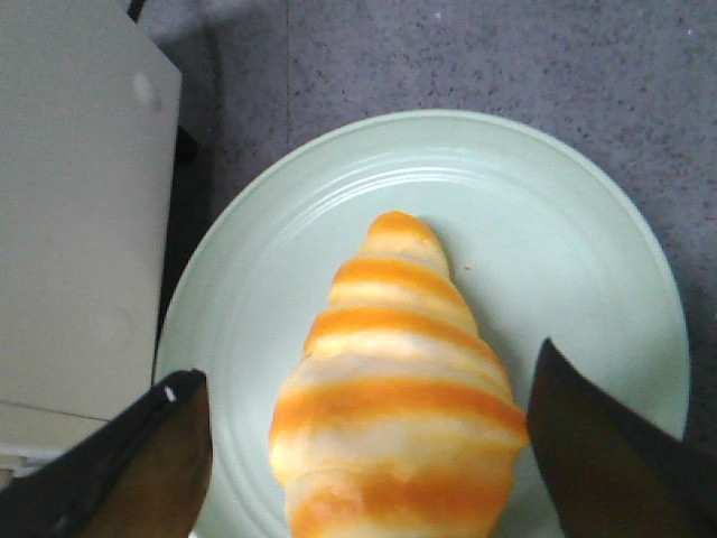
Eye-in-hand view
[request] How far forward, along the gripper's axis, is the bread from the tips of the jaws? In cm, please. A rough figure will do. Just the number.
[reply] 3
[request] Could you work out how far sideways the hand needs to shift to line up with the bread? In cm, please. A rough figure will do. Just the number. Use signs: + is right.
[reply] 1
